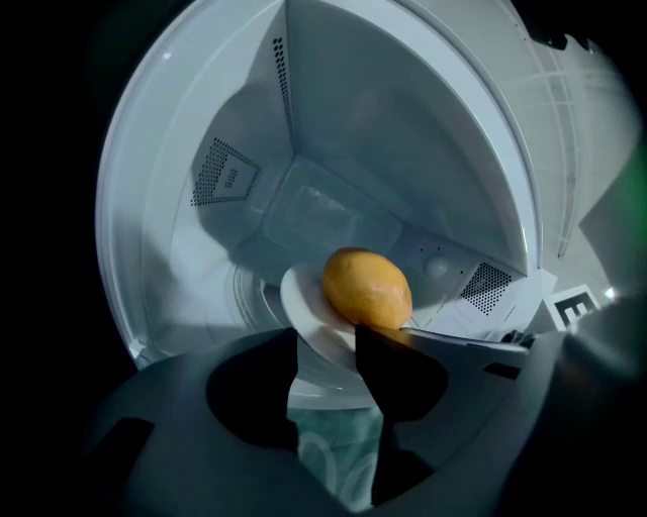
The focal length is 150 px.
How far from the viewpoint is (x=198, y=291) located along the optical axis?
0.327ft

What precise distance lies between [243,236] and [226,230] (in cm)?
4.6

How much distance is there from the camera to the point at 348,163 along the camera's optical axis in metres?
0.20

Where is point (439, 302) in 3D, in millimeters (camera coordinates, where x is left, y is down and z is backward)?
(-166, 67, -188)

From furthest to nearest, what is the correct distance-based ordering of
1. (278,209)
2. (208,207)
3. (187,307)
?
(278,209), (208,207), (187,307)

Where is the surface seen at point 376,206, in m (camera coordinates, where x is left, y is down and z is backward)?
(-0.108, -0.105, -0.304)

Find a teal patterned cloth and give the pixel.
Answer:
(334, 455)

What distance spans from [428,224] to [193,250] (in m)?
0.33

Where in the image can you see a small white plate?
(304, 308)

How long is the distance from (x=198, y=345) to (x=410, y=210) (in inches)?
12.49

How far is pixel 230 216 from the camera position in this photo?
0.563 ft

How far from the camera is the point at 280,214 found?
287 mm

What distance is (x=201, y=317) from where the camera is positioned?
0.09 meters

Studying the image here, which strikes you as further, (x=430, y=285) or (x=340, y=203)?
(x=340, y=203)

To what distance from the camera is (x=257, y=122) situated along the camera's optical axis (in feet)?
0.31

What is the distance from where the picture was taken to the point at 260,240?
259 millimetres

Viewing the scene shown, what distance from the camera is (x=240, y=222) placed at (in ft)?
0.66

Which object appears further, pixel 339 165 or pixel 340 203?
pixel 340 203

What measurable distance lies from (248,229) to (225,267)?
100mm
